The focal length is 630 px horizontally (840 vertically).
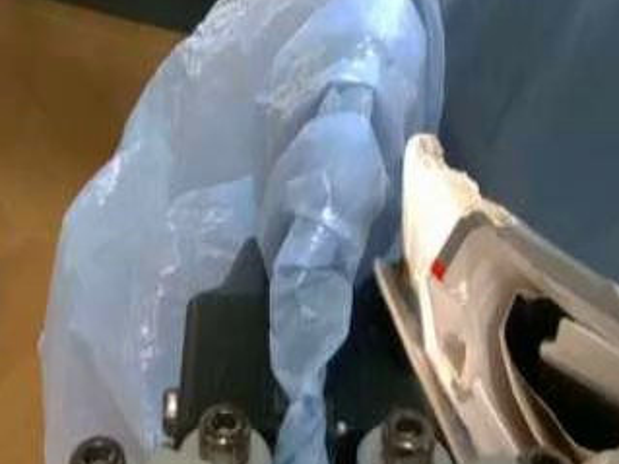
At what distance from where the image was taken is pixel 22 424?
2.756 feet

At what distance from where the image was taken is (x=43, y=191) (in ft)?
3.308

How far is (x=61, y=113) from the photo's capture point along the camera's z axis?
42.86 inches

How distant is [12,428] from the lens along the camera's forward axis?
0.832 metres

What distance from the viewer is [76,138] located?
3.551ft

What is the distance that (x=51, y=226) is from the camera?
38.88 inches

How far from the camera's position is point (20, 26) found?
44.51 inches
